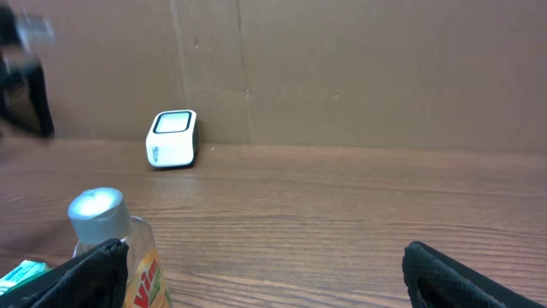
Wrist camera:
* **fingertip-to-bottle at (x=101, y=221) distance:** 13 cm
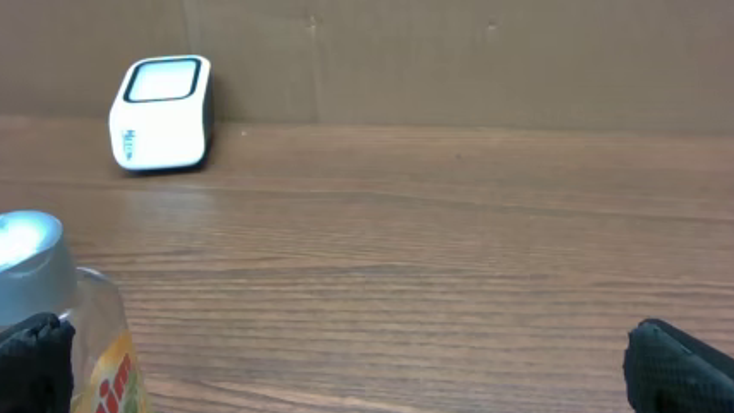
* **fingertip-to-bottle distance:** 13 cm
